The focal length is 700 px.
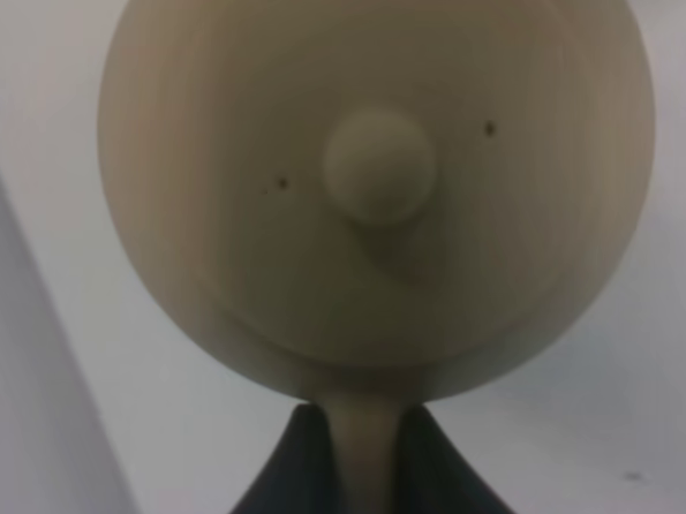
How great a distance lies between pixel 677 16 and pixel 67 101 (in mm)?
258

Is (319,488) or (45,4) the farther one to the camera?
(45,4)

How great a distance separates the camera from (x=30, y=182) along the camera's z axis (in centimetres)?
35.7

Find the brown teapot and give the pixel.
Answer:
(376, 168)

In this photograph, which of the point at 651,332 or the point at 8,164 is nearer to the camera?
the point at 651,332

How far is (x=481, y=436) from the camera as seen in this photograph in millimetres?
291

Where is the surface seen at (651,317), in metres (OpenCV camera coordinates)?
(0.104, 0.020, 0.236)

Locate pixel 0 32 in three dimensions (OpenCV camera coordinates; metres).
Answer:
(-0.161, -0.105, 0.332)

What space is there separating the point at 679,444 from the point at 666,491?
20mm

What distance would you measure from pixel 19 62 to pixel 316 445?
302 mm

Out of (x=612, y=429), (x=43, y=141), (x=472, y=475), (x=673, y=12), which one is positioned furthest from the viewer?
(x=43, y=141)

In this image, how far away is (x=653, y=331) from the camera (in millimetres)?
238

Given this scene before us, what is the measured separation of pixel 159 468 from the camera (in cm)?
38.1

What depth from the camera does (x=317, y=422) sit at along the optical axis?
111 mm

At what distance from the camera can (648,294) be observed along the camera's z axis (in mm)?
234

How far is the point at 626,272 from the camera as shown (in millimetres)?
234

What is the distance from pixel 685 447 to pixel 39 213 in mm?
310

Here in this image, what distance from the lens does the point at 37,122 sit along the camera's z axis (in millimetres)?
344
